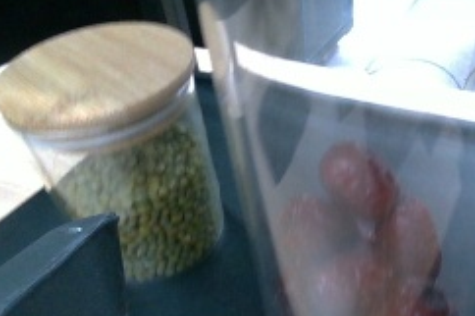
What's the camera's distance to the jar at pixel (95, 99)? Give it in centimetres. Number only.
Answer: 13.1
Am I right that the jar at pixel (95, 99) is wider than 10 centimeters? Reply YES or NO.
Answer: NO
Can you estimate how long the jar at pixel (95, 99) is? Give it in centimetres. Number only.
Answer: 10.4
